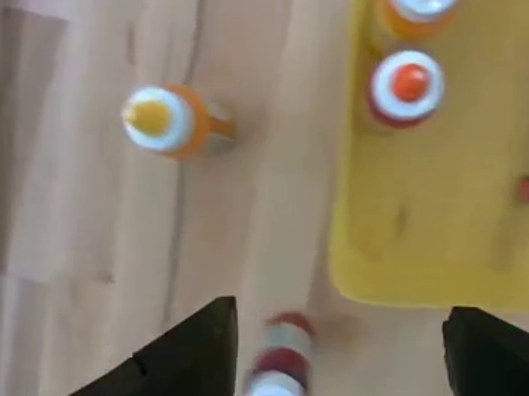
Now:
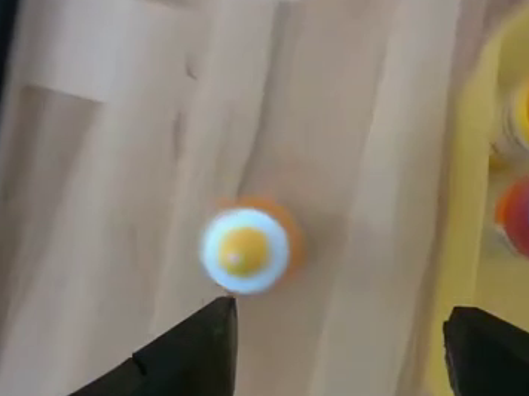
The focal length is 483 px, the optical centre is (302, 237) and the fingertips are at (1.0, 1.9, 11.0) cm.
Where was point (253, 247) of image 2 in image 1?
[159, 117]
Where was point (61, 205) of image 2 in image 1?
[43, 108]
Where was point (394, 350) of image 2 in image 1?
[314, 218]
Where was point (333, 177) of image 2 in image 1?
[258, 76]
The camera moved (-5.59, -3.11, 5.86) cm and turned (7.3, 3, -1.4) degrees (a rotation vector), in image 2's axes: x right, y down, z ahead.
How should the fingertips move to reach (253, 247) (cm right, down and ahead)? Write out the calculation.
In image 1: (159, 117)
Lens distortion: small
With the camera's turn undone = (159, 117) rotated by (-7.3, -3, 1.4) degrees = (137, 176)
Parallax in x = 137 - 253 = -116 px
Pixels from centre = 137 - 302 = -165 px
Depth = (focal length · move right - pixels from centre · move ahead) / parallax = (483 · (-5.59) - (-165) · 5.86) / (-116) = (-2699.97 - (-966.9)) / (-116) = -1733.07 / (-116) = 14.9 cm
Right of the camera = (x - centre x) · depth / focal length = (253 - 302) · 14.9 / 483 = -1.5 cm
Down from the camera = (y - centre y) · depth / focal length = (247 - 237) · 14.9 / 483 = 0.3 cm
Offset = (right, down, depth) - fingertips = (-1.5, 0.3, 14.9) - (1.0, 1.9, 11.0) = (-2.5, -1.6, 3.9) cm
Would closing now pinch that exact spot? no
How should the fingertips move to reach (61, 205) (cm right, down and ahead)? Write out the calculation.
In image 1: (43, 108)
Lens distortion: small
With the camera's turn undone = (43, 108) rotated by (-7.3, -3, 1.4) degrees = (19, 163)
Parallax in x = 19 - 61 = -42 px
Pixels from centre = 19 - 302 = -283 px
Depth = (focal length · move right - pixels from centre · move ahead) / parallax = (483 · (-5.59) - (-283) · 5.86) / (-42) = (-2699.97 - (-1658.38)) / (-42) = -1041.59 / (-42) = 24.8 cm
Right of the camera = (x - centre x) · depth / focal length = (61 - 302) · 24.8 / 483 = -12.4 cm
Down from the camera = (y - centre y) · depth / focal length = (205 - 237) · 24.8 / 483 = -1.6 cm
Offset = (right, down, depth) - fingertips = (-12.4, -1.6, 24.8) - (1.0, 1.9, 11.0) = (-13.4, -3.5, 13.8) cm
Would closing now pinch that exact spot? no
